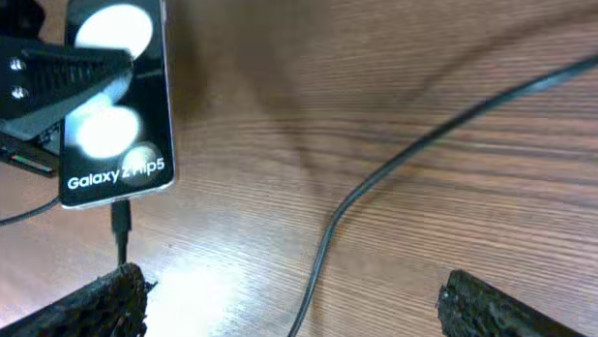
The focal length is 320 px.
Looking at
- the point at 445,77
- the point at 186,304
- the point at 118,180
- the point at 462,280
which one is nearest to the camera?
the point at 462,280

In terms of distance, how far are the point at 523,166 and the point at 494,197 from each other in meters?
0.018

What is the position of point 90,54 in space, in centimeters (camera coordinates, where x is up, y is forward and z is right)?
(7.3, 19.9, -13.4)

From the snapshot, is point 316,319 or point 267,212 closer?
point 316,319

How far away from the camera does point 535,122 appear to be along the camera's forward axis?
0.464 ft

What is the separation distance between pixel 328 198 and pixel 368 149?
38mm

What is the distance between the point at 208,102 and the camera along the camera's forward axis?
0.252 m

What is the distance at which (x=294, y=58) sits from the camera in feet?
0.690

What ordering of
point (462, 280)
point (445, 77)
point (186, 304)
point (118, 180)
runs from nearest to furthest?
point (462, 280) → point (445, 77) → point (118, 180) → point (186, 304)

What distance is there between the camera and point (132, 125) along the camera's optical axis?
19.4 centimetres

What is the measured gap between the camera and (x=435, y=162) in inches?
6.42

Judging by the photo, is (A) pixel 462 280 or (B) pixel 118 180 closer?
(A) pixel 462 280

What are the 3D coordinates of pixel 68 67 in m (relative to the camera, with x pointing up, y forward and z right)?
(0.064, 0.195, -0.145)

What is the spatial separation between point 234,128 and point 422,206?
143 millimetres

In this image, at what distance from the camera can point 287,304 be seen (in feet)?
0.682

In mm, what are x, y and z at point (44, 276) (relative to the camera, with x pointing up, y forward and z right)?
(-139, 398, -327)

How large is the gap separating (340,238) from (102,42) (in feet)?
0.657

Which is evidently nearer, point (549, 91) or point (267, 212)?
point (549, 91)

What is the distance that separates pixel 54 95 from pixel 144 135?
0.058 meters

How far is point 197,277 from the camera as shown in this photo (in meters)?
0.252

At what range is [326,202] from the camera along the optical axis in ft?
0.639

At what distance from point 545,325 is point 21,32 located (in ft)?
1.095

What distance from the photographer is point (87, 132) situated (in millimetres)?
194
